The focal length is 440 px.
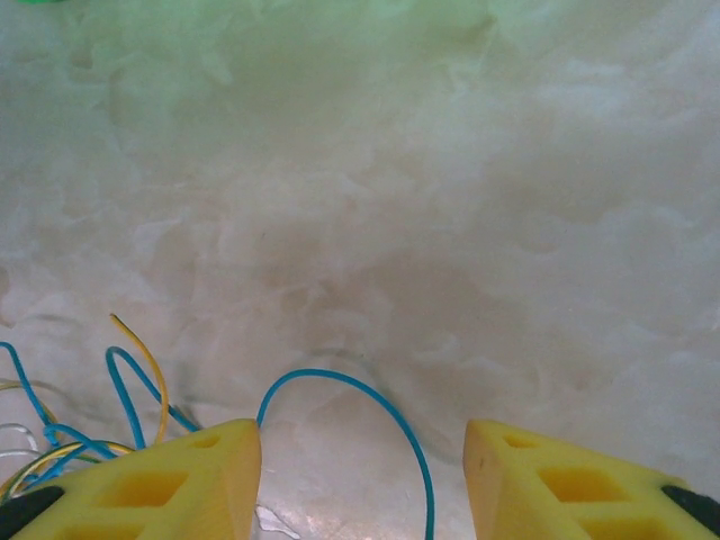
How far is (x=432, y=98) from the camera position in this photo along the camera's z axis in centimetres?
12.4

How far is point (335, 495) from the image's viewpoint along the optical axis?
0.414 ft

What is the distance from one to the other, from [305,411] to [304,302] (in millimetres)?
32

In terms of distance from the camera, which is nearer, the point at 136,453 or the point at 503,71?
the point at 136,453

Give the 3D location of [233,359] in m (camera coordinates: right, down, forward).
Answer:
(-0.040, 0.027, 0.141)

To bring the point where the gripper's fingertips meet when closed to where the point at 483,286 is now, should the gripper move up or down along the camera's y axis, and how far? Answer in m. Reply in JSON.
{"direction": "up", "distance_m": 0.032}

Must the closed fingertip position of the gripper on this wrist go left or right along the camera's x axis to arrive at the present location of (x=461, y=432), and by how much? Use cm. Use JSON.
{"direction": "right", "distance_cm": 2.6}

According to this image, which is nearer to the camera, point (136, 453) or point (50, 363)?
point (136, 453)

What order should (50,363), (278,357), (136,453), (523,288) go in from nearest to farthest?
(136,453) → (523,288) → (278,357) → (50,363)

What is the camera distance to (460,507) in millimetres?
114

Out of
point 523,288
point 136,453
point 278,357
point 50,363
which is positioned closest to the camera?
point 136,453

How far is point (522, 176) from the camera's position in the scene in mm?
114

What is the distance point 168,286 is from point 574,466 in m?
0.133

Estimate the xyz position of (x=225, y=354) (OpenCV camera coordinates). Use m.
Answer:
(-0.043, 0.026, 0.142)

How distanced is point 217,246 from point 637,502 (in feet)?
0.419

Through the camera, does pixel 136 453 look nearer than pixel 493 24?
Yes

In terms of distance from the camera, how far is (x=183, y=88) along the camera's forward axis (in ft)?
0.512

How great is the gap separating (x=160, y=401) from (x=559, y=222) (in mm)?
137

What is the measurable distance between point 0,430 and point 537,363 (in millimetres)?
206

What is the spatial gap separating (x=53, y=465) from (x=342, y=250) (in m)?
0.135

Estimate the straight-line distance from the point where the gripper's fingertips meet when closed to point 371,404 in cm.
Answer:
3.1

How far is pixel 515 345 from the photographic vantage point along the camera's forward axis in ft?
0.368

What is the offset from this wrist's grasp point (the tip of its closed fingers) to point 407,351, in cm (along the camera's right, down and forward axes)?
(1.2, -1.4, 2.8)

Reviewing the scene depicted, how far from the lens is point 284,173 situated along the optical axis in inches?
5.48

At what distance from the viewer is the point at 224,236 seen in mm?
146

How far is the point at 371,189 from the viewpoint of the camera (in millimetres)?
129

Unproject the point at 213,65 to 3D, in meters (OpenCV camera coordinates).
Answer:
(-0.051, -0.072, 0.152)
